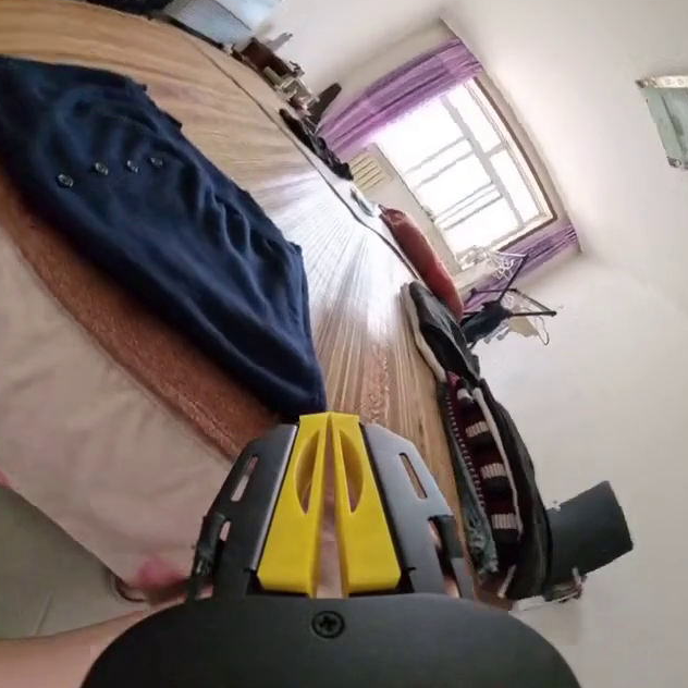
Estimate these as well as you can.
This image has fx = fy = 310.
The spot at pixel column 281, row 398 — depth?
The depth is 30.9 centimeters.
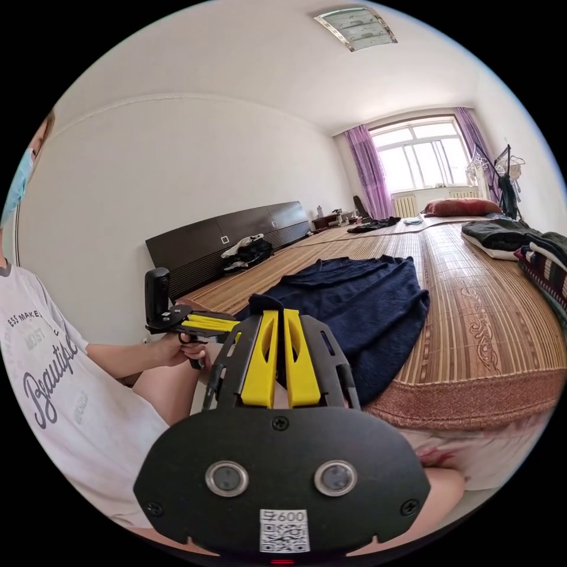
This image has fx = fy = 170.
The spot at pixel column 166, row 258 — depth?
The depth is 146.4 centimeters.
